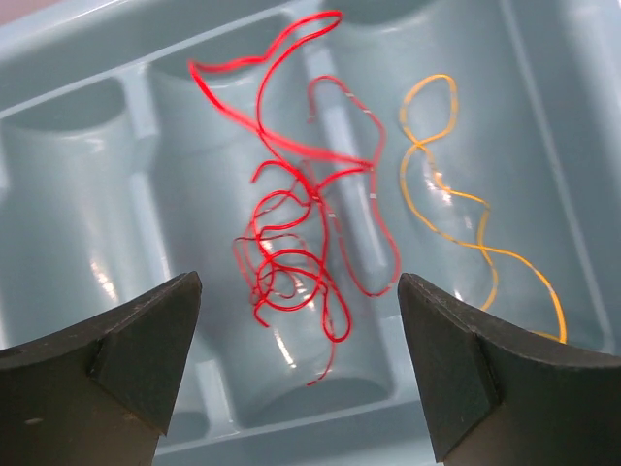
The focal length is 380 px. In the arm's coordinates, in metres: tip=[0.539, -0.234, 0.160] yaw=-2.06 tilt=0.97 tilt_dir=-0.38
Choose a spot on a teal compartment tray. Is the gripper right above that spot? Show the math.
Teal compartment tray: pixel (541, 130)
Going straight down, the gripper lands at: (332, 273)
Offset right in the picture ≈ 0.126 m
Offset up in the picture ≈ 0.081 m
Picture right, in the arm's axes = (cos(yaw), sin(yaw)) = (cos(-2.06), sin(-2.06)) = (-0.470, -0.883)
Picture up, in the arm's axes = (-sin(yaw), cos(yaw)) = (0.883, -0.470)
Move = offset right * picture right + offset up * picture up = 0.126 * (-0.470, -0.883) + 0.081 * (0.883, -0.470) = (0.012, -0.149) m
Goal = tip + move = (0.539, -0.234) + (0.012, -0.149) = (0.551, -0.383) m
Length of the move = sqrt(0.012^2 + (-0.149)^2) = 0.149 m
Lined up (within 0.02 m)? 0.149 >= 0.02, so no
